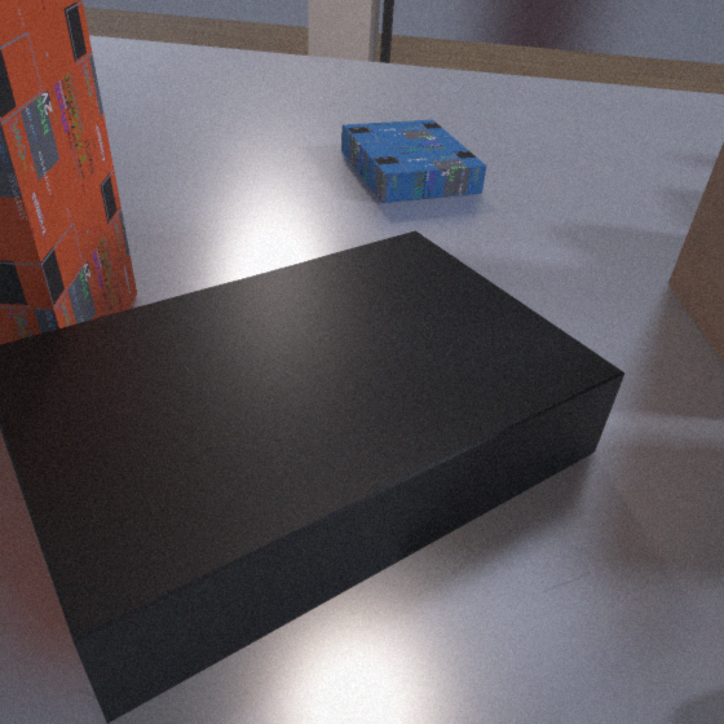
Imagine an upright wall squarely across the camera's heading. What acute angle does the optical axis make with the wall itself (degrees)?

52°

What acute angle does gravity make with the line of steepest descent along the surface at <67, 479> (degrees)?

90°

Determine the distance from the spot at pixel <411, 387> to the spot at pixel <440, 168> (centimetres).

26.7 cm

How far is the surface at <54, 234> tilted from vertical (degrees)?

0°

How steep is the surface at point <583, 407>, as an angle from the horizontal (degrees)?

90°

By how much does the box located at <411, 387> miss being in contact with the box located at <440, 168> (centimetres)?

12.7 cm

